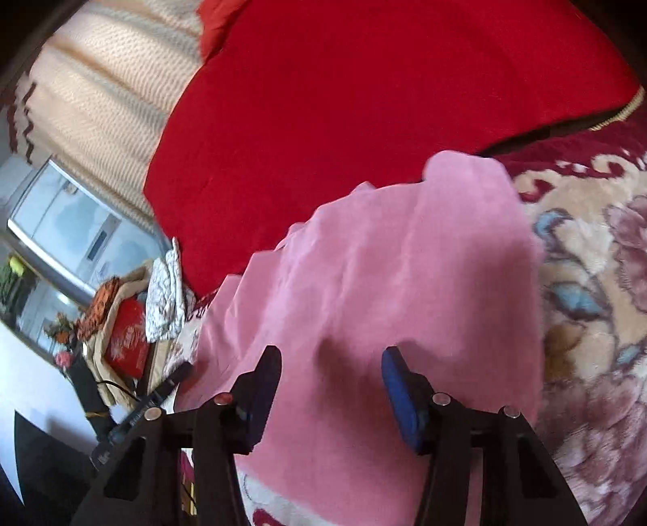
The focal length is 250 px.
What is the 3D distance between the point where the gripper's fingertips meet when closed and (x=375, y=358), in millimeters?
30

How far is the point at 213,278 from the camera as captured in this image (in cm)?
67.2

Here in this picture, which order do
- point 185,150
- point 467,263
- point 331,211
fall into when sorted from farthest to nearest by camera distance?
point 185,150 → point 331,211 → point 467,263

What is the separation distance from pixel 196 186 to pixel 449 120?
59.5 cm

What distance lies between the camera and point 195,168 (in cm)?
52.5

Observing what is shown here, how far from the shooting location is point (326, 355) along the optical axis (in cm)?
15.9

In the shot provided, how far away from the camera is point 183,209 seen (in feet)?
2.08

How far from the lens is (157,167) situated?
0.63 metres

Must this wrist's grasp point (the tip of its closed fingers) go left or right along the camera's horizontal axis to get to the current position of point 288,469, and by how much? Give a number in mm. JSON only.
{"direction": "left", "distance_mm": 26}

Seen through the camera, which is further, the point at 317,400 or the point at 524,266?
the point at 317,400

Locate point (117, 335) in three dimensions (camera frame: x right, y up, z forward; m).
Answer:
(-0.782, -0.187, 0.663)

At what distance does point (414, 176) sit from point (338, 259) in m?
0.18

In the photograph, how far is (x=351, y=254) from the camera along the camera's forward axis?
20.4 centimetres

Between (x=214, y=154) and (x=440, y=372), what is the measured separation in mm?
592

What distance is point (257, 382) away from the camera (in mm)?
90

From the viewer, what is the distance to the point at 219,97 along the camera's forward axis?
390 millimetres

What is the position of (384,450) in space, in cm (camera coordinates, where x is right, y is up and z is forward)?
(2.9, -8.4, 10.4)

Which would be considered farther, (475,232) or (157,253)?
(157,253)

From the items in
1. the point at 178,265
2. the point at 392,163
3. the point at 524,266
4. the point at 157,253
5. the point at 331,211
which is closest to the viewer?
the point at 524,266

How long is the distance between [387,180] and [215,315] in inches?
12.18

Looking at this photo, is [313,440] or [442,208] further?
[442,208]

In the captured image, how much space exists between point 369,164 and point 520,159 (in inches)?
8.09

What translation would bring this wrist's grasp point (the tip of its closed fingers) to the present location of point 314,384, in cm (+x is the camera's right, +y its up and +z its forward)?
(-1.0, -2.8, 2.1)

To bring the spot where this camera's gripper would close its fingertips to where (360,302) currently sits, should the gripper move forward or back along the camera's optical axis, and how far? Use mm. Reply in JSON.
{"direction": "forward", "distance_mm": 43}

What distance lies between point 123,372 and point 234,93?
965 millimetres

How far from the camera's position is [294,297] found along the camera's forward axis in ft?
0.69

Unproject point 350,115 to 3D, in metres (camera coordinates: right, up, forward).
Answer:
(0.033, 0.244, 0.297)
